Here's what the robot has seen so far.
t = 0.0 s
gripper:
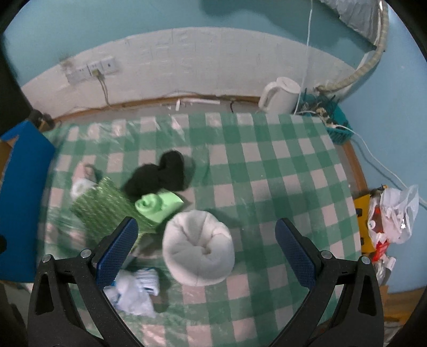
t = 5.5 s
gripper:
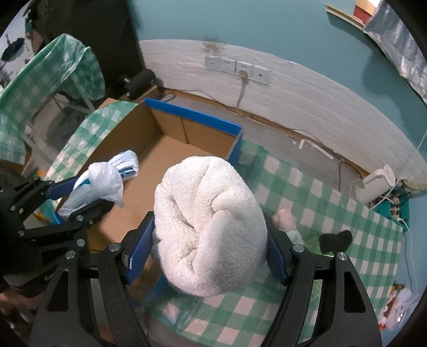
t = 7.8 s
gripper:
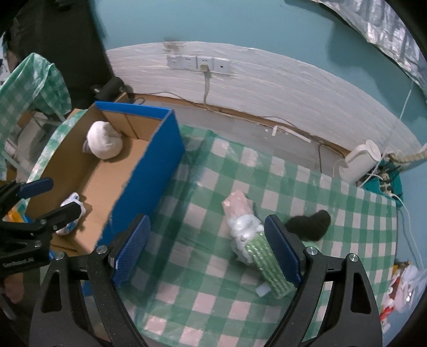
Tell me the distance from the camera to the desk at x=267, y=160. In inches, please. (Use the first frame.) 10.8
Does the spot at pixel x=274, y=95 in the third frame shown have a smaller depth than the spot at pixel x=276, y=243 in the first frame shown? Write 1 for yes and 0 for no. 0
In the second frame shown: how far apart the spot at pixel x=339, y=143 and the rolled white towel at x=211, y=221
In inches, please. 37.8
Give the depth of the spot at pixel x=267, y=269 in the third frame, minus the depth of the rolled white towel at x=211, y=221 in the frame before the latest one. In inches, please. 4.2
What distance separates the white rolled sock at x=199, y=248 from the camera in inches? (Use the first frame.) 6.1
